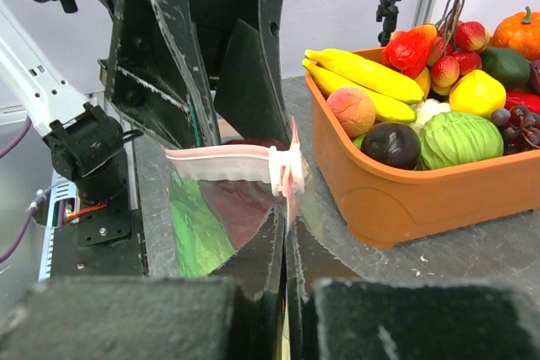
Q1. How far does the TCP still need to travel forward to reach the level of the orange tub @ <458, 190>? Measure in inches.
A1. About 6.4 in.

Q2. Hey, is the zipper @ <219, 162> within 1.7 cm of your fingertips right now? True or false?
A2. False

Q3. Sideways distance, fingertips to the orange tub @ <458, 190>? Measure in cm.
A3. 19.3 cm to the right.

